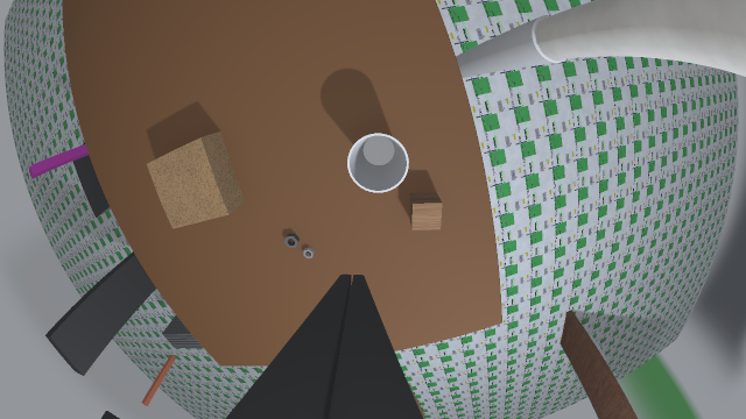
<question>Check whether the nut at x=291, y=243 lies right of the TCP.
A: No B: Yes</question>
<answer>A</answer>
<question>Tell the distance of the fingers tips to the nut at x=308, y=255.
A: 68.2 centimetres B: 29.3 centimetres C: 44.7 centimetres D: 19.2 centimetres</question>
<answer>C</answer>
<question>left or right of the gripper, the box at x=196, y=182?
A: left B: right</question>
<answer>A</answer>
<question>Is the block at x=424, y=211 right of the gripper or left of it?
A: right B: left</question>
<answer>A</answer>
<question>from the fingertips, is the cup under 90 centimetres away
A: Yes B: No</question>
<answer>A</answer>
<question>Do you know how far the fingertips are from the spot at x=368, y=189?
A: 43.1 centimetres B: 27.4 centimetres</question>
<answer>B</answer>
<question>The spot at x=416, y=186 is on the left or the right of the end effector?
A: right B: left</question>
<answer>A</answer>
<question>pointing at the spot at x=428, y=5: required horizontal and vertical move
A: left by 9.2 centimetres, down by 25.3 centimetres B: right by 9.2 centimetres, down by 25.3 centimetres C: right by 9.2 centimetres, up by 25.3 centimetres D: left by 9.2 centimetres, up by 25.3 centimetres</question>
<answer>C</answer>
